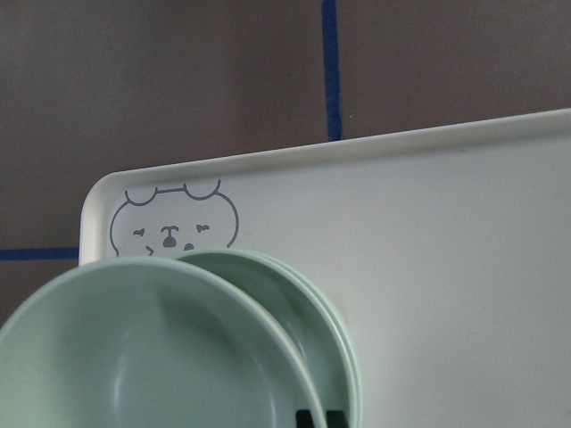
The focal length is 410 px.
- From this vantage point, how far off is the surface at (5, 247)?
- Approx. 36.7 centimeters.
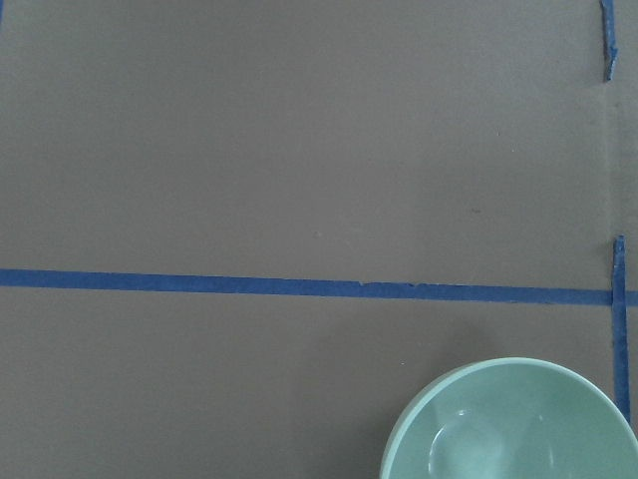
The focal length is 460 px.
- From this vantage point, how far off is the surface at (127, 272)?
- Approx. 27.7 centimeters.
